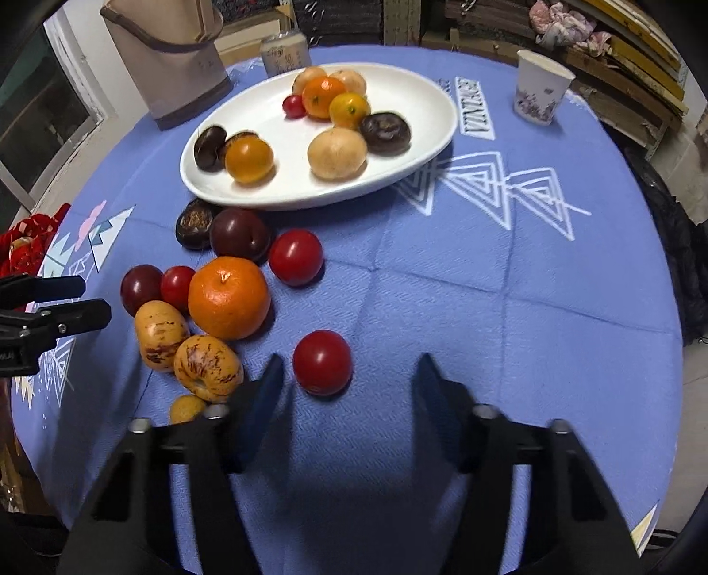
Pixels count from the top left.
Let's figure out how wide the red tomato is. 0.029 metres
The red tomato or the white oval plate: which one is farther away from the camera? The white oval plate
How far is the red tomato @ (x=322, y=362) away from the white oval plate @ (x=424, y=102)? 0.255 metres
